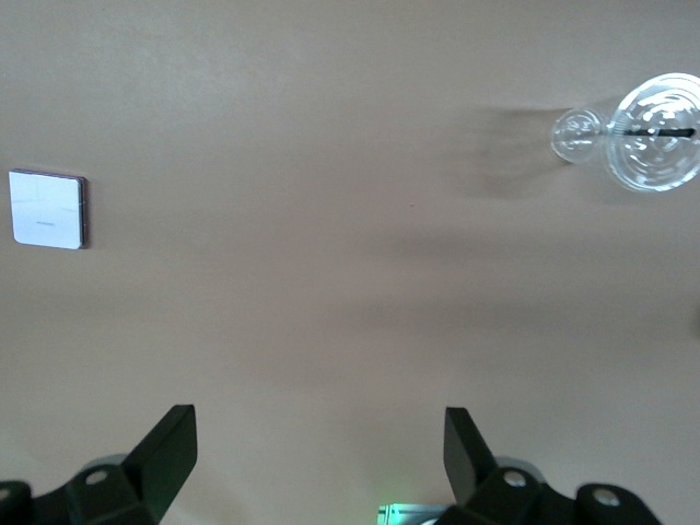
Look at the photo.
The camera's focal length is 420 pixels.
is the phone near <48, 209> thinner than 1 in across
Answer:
nope
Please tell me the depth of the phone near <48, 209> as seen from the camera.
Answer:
19.1 in
